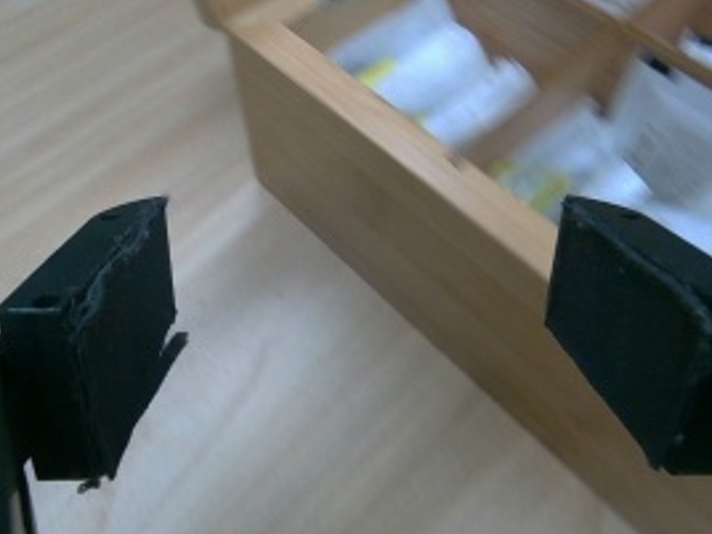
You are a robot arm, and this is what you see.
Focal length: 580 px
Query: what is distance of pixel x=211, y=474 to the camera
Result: about 17.4 centimeters
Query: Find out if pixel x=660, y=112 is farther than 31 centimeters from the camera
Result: no
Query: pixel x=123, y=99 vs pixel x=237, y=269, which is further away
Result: pixel x=123, y=99
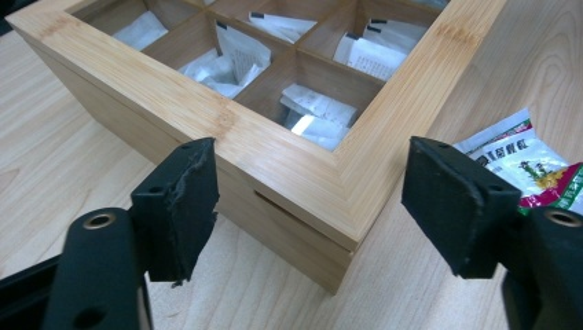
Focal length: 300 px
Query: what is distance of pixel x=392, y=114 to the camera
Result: about 10.9 centimeters
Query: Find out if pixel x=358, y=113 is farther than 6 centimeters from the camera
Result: yes
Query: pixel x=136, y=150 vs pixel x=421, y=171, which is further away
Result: pixel x=136, y=150
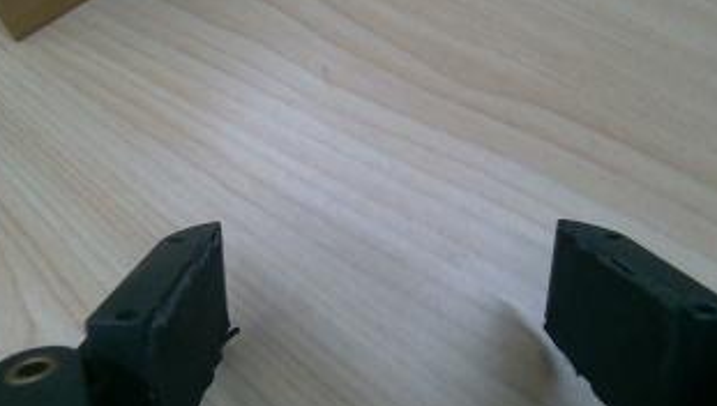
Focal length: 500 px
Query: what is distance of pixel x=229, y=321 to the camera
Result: about 10.9 centimeters
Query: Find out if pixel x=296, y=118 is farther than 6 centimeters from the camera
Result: yes
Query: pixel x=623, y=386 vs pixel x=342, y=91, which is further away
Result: pixel x=342, y=91
